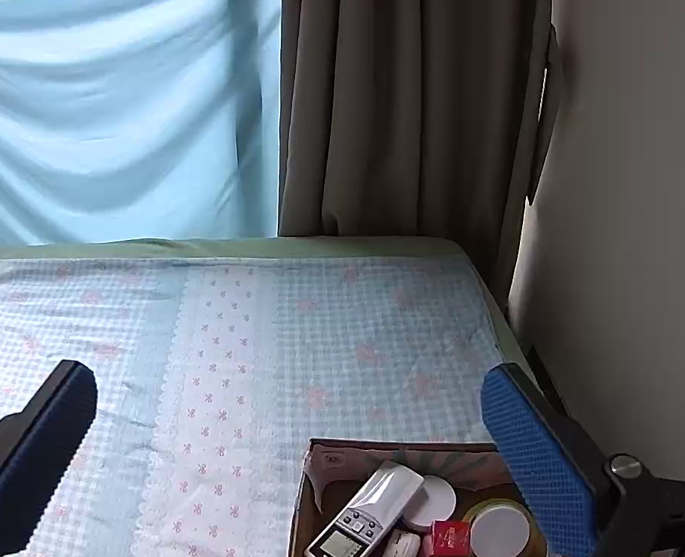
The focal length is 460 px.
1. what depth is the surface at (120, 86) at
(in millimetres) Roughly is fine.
961 millimetres.
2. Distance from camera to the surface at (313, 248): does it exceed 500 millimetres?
Yes.
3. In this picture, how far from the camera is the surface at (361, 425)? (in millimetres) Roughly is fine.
640 millimetres.
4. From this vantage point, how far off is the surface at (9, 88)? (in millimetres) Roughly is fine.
900 millimetres.
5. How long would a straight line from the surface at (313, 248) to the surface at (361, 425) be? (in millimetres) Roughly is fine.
443 millimetres.
